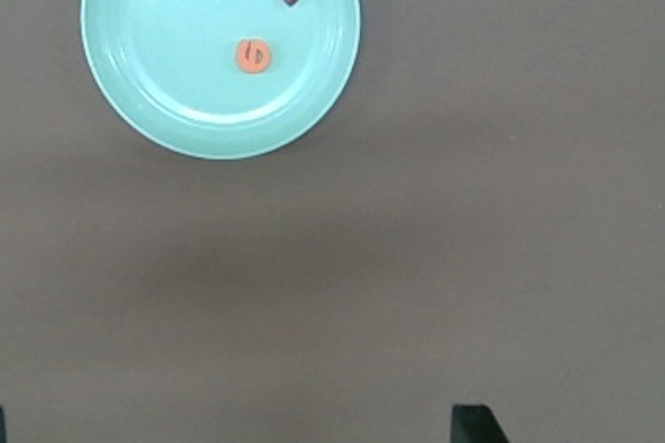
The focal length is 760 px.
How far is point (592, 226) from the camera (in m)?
0.597
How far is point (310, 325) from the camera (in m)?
0.611
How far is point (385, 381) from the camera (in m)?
0.623
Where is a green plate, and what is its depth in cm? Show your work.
Pixel: (170, 16)
Edge pixels: (82, 19), (358, 19)
Apparent size = 358 − 82 = 276 px
Real size ≈ 19.6 cm
Depth = focal length × real size / apparent size = 760 × 19.6 / 276 = 54.0 cm
